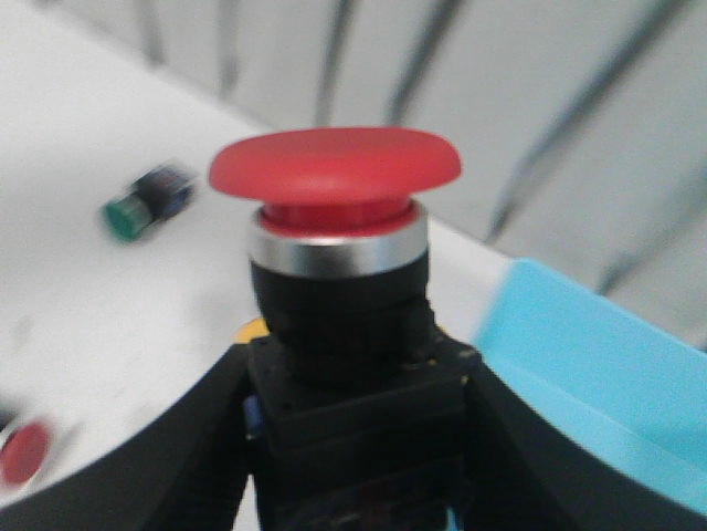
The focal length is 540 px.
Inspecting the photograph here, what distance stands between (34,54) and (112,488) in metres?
0.62

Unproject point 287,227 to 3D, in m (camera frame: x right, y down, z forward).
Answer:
(-0.011, -0.004, 0.093)

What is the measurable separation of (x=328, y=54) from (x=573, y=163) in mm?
232

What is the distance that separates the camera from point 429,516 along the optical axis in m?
0.11

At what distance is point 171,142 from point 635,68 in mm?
411

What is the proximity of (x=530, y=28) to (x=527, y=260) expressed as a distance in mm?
165

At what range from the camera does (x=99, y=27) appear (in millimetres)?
613

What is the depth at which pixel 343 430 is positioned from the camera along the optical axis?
0.10m

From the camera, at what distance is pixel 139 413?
0.37 metres

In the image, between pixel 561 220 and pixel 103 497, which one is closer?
pixel 103 497

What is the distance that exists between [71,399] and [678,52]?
46.0 cm

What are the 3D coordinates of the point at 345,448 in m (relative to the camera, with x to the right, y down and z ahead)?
(-0.001, 0.034, 0.096)

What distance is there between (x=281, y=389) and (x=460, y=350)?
0.04m

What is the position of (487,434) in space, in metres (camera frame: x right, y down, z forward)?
(0.024, 0.032, 0.096)

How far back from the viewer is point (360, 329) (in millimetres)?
94

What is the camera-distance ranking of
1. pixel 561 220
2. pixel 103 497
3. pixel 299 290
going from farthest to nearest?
1. pixel 561 220
2. pixel 299 290
3. pixel 103 497

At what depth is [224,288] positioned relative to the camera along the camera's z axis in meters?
0.46

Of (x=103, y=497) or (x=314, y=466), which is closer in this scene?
(x=103, y=497)

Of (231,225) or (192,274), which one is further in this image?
(231,225)

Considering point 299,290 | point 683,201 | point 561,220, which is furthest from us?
point 561,220

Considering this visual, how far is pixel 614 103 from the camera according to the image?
40.0 cm

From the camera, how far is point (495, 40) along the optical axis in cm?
40.3

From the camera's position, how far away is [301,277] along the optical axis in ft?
0.30
